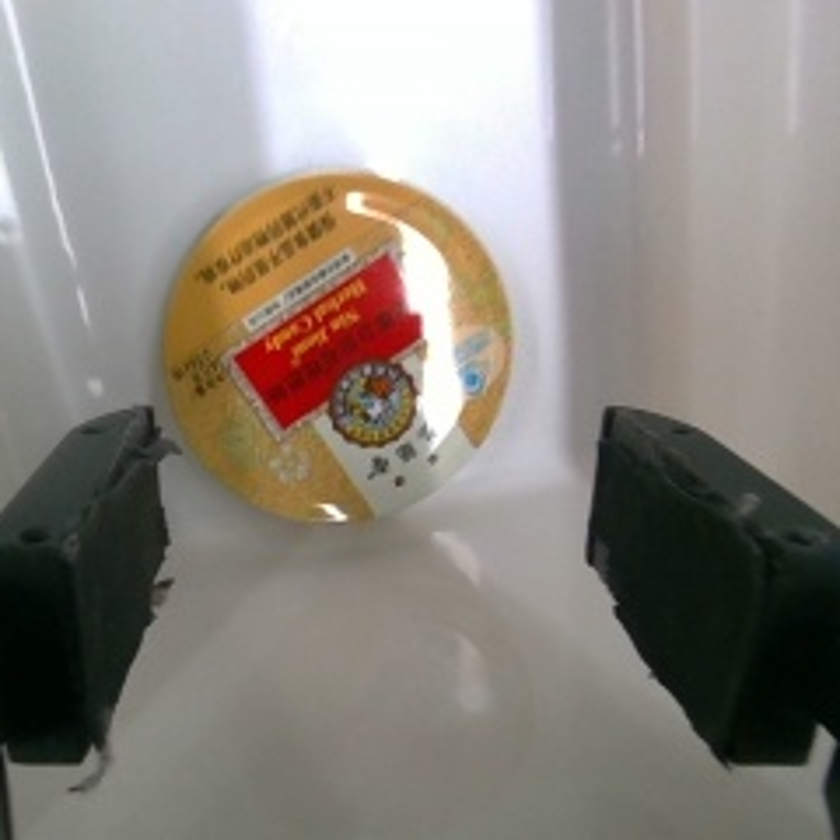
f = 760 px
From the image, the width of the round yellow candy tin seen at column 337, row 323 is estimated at 6.6 cm.
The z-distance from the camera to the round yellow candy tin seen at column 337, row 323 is 14.5 cm.
